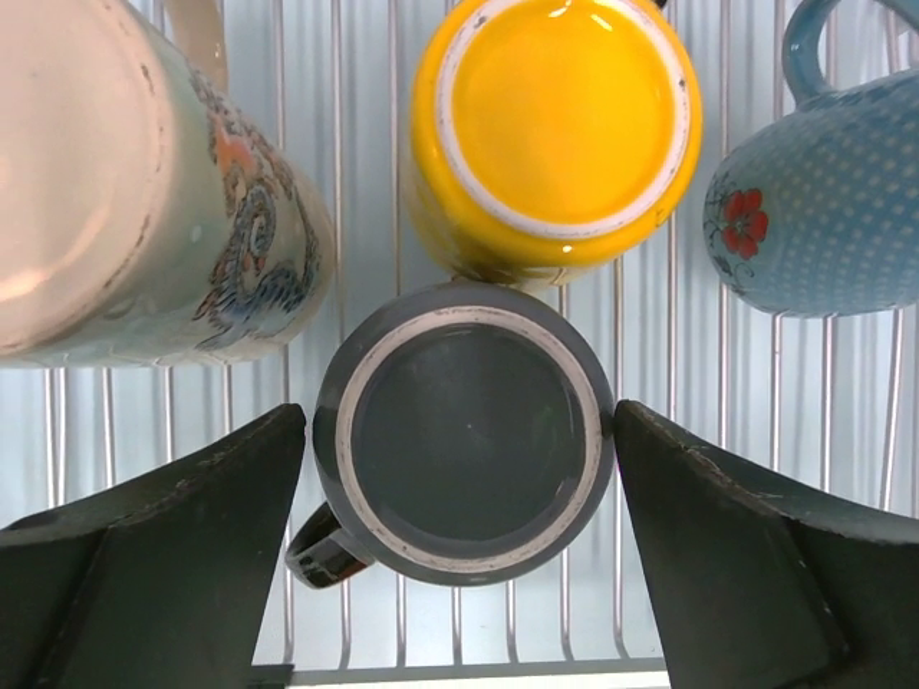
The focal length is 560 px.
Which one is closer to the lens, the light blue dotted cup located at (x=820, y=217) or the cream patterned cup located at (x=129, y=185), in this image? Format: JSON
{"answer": "cream patterned cup"}

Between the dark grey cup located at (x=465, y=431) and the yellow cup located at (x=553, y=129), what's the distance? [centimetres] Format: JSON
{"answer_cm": 8.3}

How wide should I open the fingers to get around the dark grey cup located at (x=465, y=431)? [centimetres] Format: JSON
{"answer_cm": 8.0}

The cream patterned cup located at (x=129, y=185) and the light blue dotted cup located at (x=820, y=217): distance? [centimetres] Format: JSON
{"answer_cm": 18.8}

